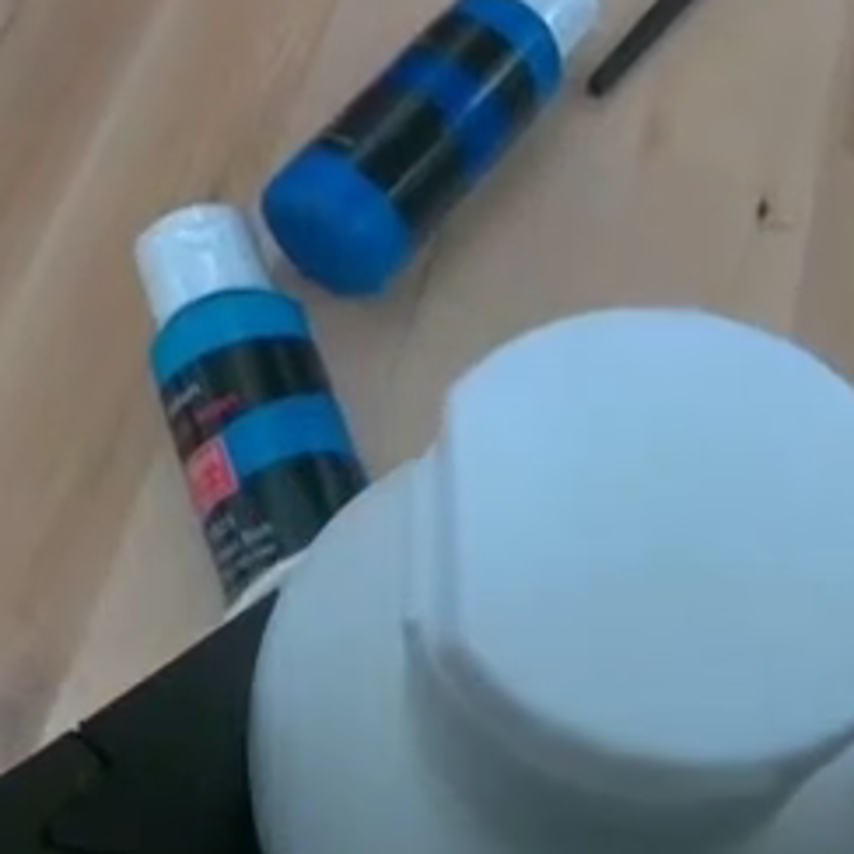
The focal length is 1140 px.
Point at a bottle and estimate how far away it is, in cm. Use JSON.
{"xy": [362, 194], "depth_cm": 23.3}
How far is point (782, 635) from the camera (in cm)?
6.0
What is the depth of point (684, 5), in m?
0.287
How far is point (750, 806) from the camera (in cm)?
6.2
